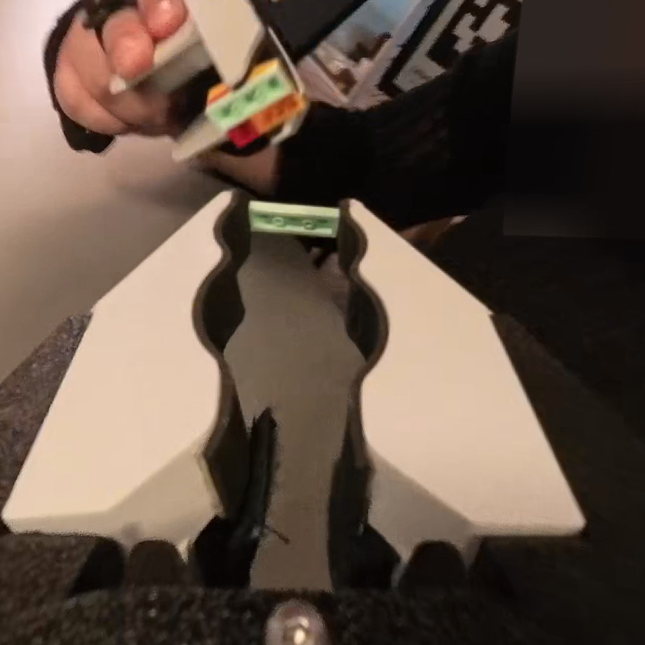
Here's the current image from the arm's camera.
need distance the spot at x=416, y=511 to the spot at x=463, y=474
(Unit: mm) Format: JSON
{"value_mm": 7}
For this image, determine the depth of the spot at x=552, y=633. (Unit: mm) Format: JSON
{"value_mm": 56}
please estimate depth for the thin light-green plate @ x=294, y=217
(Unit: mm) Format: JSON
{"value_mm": 137}
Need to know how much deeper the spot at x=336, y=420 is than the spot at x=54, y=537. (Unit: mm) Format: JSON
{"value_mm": 213}
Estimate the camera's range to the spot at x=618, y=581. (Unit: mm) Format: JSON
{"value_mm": 64}
